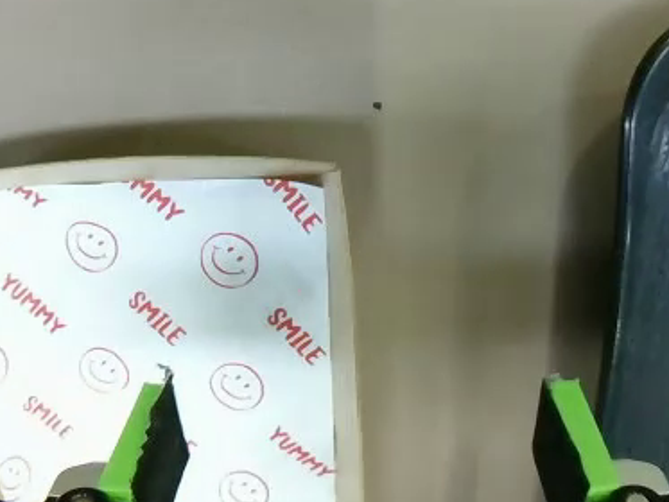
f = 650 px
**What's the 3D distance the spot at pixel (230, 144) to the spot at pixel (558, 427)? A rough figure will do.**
Roughly 12 centimeters.

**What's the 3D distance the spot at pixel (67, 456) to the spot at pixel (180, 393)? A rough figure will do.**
Roughly 6 centimeters.

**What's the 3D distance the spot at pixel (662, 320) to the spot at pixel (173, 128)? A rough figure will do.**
Roughly 16 centimeters.

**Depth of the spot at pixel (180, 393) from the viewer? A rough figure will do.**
Roughly 21 centimeters.

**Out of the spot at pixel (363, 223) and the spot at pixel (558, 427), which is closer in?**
The spot at pixel (558, 427).

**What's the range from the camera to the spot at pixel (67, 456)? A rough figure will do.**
Roughly 22 centimeters.

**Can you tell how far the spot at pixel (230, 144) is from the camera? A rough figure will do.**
Roughly 18 centimeters.

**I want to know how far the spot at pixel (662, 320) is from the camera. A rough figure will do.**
Roughly 19 centimeters.

